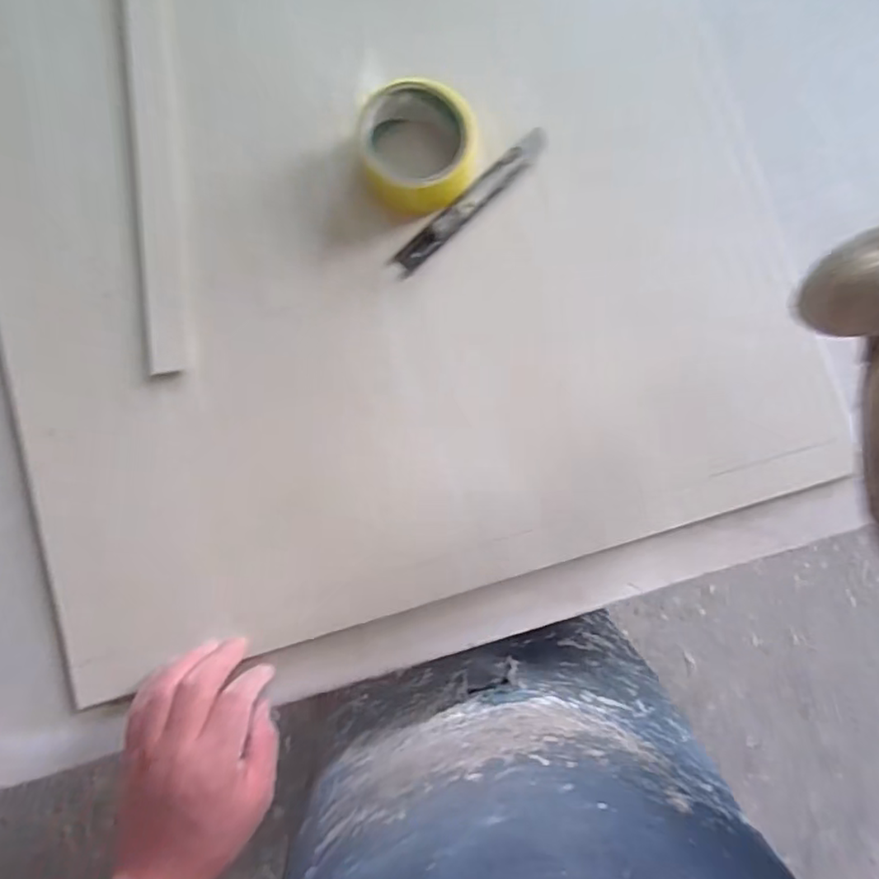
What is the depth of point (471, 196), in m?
0.470
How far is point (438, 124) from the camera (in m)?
0.432
